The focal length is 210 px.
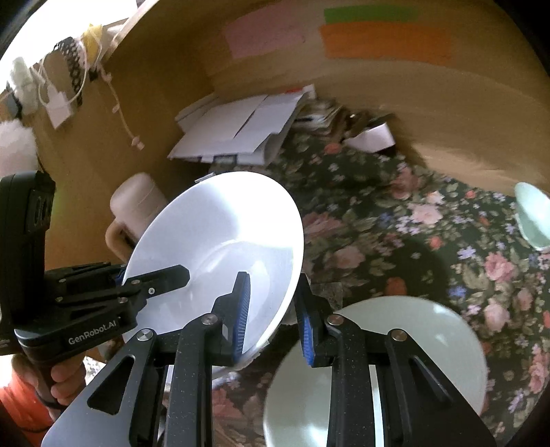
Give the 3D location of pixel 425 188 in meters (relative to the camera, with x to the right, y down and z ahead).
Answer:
(0.249, -0.063, 0.267)

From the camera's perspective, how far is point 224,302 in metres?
0.092

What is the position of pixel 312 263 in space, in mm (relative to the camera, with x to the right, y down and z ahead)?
(52, 43, 250)

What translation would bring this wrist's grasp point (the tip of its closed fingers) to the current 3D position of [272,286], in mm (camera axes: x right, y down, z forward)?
(1, 2, 9)

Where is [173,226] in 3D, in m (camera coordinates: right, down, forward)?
(-0.082, -0.002, 0.170)

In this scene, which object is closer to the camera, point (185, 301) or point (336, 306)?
point (185, 301)

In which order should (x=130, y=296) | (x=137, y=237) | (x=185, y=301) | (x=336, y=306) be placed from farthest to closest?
(x=137, y=237) → (x=336, y=306) → (x=185, y=301) → (x=130, y=296)

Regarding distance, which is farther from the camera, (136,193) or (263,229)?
(136,193)

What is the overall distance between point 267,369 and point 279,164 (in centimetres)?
24.8

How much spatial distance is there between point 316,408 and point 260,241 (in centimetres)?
15.8

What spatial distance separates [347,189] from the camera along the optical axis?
1.010 feet

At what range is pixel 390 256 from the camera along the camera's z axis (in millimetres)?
222

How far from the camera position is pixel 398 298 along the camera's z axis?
0.154m

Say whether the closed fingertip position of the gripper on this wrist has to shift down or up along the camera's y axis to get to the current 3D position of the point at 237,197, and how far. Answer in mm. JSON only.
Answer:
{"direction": "up", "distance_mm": 60}

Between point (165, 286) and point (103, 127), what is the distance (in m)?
0.281

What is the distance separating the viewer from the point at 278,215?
0.136 m

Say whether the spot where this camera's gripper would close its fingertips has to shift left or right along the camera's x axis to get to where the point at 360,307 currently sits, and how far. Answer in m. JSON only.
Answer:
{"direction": "right", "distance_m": 0.078}

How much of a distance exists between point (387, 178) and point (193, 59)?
0.436 metres

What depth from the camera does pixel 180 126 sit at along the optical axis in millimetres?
347

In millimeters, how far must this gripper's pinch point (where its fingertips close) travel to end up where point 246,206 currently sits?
62

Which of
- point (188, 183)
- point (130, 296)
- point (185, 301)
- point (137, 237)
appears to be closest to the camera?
point (130, 296)

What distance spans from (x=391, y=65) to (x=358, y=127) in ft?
0.414

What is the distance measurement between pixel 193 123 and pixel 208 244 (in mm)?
304

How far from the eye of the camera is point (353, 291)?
8.31 inches

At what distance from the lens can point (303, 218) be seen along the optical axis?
0.993 ft

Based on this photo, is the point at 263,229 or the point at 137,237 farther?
the point at 137,237

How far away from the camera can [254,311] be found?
134mm
